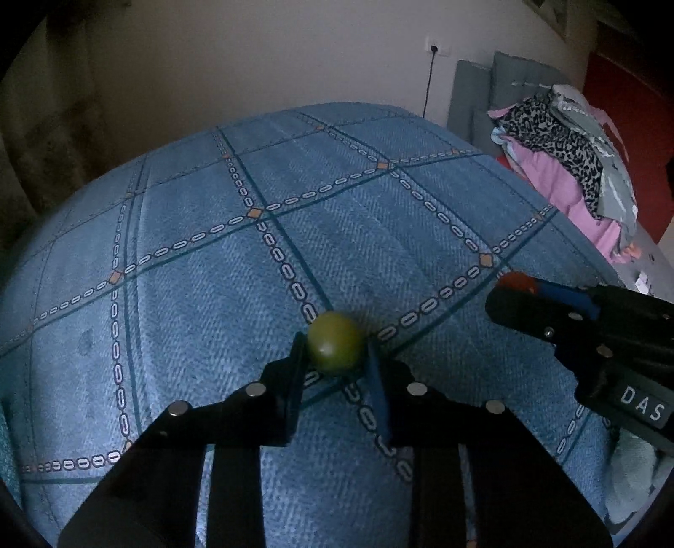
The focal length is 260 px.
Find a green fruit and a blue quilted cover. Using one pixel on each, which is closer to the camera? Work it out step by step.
Green fruit: at (335, 343), depth ~ 10.6 cm
Blue quilted cover: at (179, 275), depth ~ 14.7 cm
Compare the depths: 10.6 < 14.7
Closer to the camera: green fruit
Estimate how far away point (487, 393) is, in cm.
10.4
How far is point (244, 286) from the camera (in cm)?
14.4
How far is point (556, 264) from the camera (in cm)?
15.5
